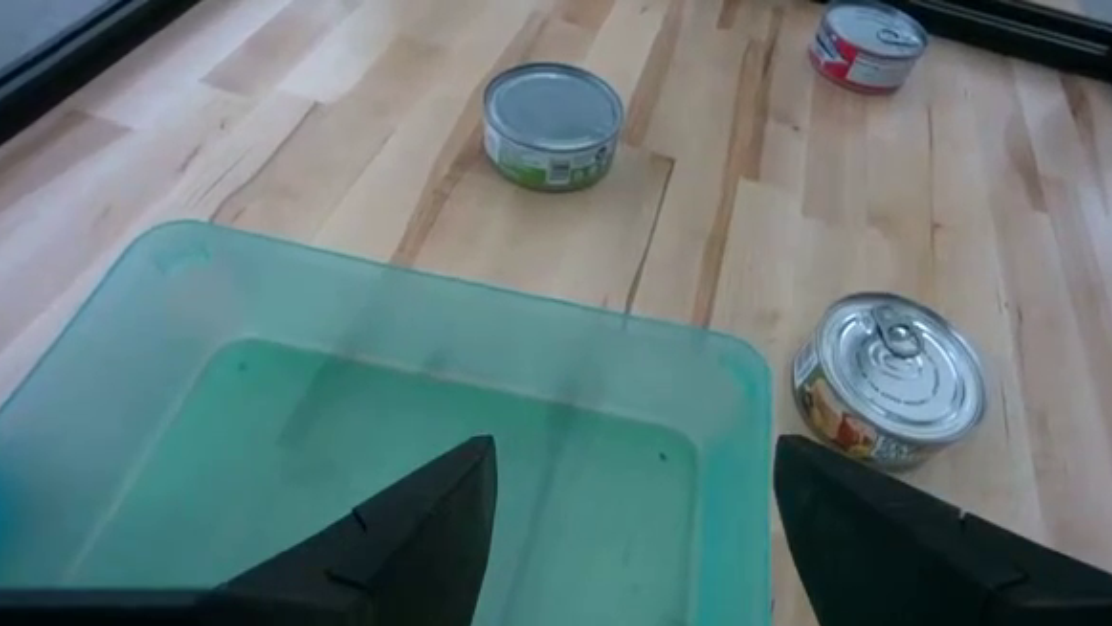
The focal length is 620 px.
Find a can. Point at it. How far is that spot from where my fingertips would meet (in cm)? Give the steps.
Where the fingertips would meet: at (642, 459), depth ~ 11.0 cm
Can: at (552, 104), depth ~ 37.5 cm
Forward = object depth - fingertip depth = 37.5 - 11.0 = 26.5 cm
Right of the fingertips ~ -3.0 cm
Down from the fingertips ~ -16.9 cm
Total distance = sqrt(forward**2 + right**2 + down**2) = sqrt(26.5**2 + (-3.0)**2 + (-16.9)**2) = 31.6 cm
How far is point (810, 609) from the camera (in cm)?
25.8
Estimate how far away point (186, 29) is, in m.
0.421
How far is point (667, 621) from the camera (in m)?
0.249
